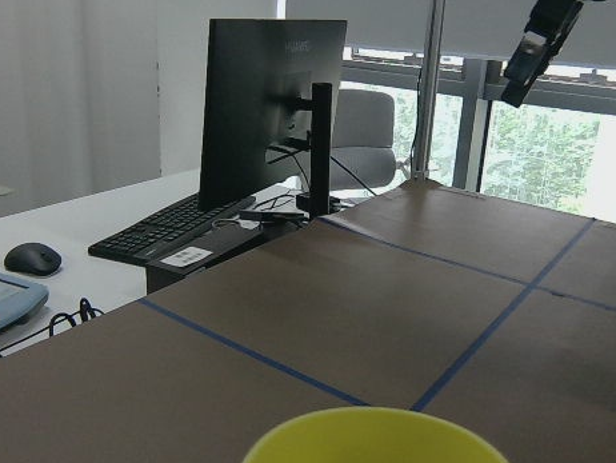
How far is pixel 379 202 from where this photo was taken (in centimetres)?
127.4

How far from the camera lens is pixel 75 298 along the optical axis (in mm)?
1074

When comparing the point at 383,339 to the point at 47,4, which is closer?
the point at 383,339

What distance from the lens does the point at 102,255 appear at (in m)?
1.234

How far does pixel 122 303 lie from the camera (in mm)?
1066

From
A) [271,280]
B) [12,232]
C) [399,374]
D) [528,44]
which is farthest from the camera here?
[12,232]

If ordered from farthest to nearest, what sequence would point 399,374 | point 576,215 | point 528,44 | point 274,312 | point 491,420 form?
point 576,215 → point 274,312 → point 399,374 → point 491,420 → point 528,44

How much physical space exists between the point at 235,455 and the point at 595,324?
1.687 ft

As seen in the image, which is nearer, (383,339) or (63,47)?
(383,339)

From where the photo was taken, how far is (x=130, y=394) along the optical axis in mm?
656

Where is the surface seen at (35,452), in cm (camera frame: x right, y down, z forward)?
(-24.5, 19.9, 57.1)

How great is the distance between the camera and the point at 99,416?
62.0 cm

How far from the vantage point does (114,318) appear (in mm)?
805

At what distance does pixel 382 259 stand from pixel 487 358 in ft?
0.979

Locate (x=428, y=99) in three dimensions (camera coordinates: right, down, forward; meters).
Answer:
(0.279, -0.306, 1.416)

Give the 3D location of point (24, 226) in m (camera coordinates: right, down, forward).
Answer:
(-0.624, -0.012, 1.386)

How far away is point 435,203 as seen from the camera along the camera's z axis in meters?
1.273

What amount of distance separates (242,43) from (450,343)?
612 mm

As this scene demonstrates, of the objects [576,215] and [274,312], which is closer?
[274,312]

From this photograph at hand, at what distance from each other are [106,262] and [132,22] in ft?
4.407

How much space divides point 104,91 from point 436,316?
1.969 m

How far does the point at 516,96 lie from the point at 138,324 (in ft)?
1.721

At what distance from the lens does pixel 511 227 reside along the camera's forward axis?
114.7 cm
